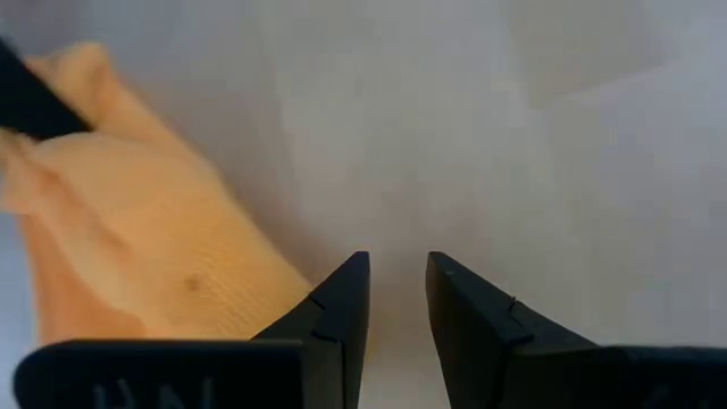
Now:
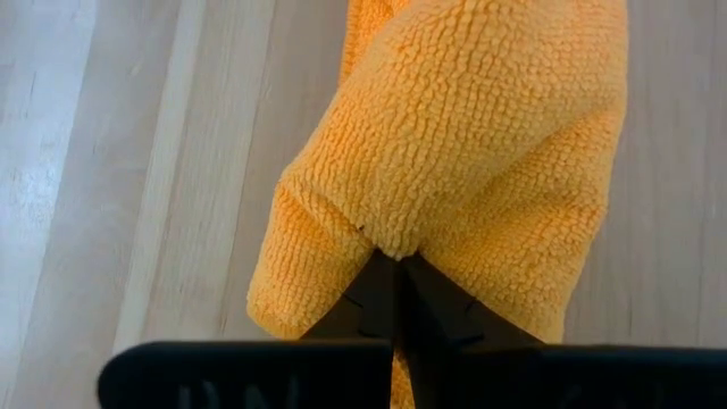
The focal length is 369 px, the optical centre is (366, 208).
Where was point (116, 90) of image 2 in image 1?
out of view
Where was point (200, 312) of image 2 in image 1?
out of view
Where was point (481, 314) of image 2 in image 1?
on the gripper
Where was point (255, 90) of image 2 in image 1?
out of view
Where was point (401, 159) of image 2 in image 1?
out of view
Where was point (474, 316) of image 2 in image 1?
on the gripper
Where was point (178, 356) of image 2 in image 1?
on the gripper
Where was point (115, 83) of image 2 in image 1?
out of view
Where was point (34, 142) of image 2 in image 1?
out of view
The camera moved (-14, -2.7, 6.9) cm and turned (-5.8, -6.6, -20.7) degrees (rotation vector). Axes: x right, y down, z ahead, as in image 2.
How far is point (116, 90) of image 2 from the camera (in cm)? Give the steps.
Match in image 1: out of view, so can't triangulate
Depth by eye ≈ 15.6 cm
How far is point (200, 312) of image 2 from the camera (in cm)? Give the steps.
Match in image 1: out of view, so can't triangulate
Depth by eye ≈ 13.0 cm
